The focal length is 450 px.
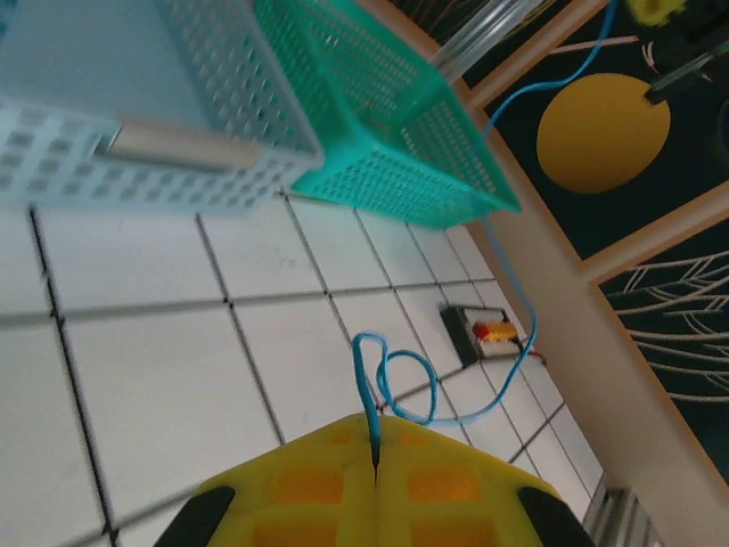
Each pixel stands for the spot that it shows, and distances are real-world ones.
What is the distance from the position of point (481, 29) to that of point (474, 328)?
531 mm

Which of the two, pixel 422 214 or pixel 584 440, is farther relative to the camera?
pixel 584 440

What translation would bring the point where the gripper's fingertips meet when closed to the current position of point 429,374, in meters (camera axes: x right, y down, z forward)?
(0.060, 0.055, 0.317)

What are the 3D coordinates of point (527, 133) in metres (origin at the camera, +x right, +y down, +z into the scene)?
(0.270, -0.231, 0.730)

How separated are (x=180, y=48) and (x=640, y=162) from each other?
2.006 ft

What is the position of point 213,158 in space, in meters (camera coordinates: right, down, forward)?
(-0.079, -0.062, 0.238)

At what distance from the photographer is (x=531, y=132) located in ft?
2.38

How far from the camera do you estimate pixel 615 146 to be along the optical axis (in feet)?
2.15

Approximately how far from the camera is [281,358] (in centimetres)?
30.3

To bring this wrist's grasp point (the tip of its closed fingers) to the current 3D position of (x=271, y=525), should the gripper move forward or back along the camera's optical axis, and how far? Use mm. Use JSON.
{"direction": "back", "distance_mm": 35}

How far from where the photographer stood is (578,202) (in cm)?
68.7

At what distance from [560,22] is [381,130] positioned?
34.3cm

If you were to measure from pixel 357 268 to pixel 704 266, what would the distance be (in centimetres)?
49.4

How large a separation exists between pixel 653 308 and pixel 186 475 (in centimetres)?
64.7

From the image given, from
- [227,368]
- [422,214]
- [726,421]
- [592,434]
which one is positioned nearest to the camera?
[227,368]

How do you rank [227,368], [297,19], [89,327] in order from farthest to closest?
[297,19] > [227,368] > [89,327]

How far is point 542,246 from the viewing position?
2.352 ft

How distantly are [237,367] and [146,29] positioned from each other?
0.30 m

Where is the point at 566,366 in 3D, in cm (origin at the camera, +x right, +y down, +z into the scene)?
(31.7, 14.0, 69.5)

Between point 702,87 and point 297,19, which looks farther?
point 702,87

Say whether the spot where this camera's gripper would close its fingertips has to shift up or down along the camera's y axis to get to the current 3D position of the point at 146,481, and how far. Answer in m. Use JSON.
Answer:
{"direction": "down", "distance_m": 0.060}

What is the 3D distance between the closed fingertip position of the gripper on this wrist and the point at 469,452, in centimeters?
2.6

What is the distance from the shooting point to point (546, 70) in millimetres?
711

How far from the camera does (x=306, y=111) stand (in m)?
0.36

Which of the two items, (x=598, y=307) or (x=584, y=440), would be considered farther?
(x=598, y=307)

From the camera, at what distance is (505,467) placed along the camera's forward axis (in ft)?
0.23

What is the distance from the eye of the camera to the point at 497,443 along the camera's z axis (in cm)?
44.4
